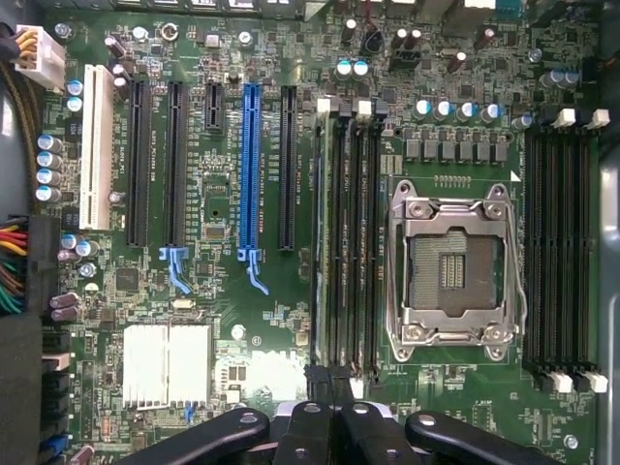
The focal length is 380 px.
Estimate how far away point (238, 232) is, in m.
0.214
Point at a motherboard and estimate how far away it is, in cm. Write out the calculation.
Position in the image: (334, 188)
Edge pixels: (63, 232), (593, 232)
Apparent size = 593 - 63 = 530 px
True size ≈ 30.2 cm
Distance from the camera = focal length * true size / apparent size = 380 * 30.2 / 530 = 21.7 cm
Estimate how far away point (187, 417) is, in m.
0.210
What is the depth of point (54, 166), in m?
0.205
